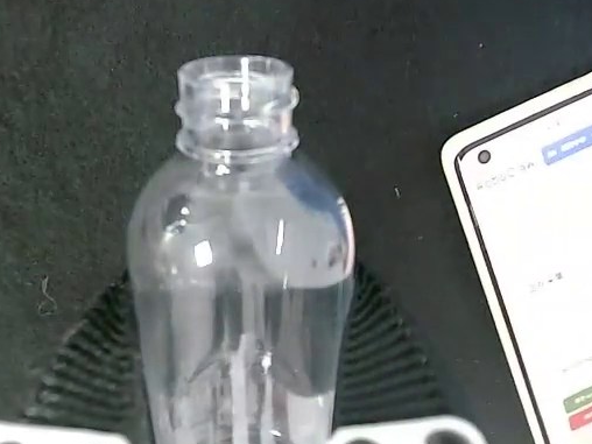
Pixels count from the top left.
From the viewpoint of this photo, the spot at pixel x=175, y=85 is 17.5 cm away.
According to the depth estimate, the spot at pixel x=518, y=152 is 19.7 cm from the camera.
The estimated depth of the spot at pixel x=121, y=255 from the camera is 18.7 cm.
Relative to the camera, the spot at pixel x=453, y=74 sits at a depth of 18.9 cm.
